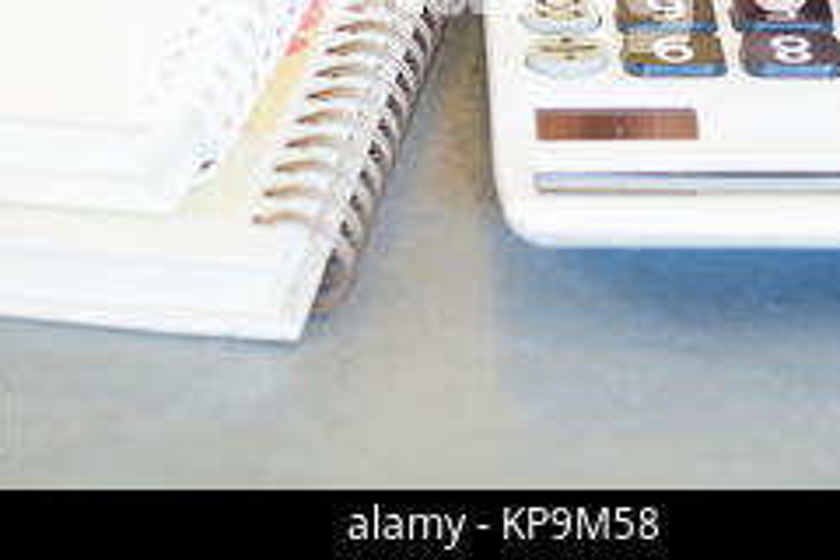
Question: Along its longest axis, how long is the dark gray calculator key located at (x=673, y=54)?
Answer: Approximately 0.018 m.

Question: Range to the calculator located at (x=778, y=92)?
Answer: Approximately 0.510 m.

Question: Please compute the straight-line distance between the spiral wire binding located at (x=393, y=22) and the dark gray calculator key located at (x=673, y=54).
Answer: Approximately 0.054 m.

